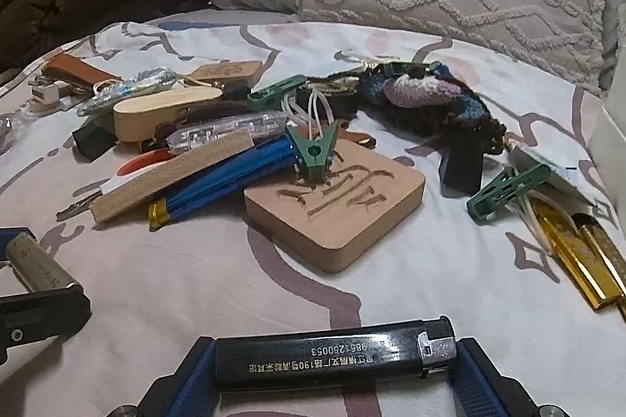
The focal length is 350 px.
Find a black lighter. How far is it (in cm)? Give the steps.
Location: (335, 354)
Edge pixels: (332, 330), (337, 386)
Size in pixels = sqrt((337 - 332)**2 + (386 - 330)**2) = 56 px
Actual size ~ 1.8 cm
Depth = focal length * actual size / size in pixels = 350 * 1.8 / 56 = 11.2 cm
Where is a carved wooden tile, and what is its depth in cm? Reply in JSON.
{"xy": [335, 205], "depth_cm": 15.8}
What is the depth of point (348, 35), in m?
0.363
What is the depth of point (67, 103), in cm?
27.7
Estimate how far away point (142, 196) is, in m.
0.161
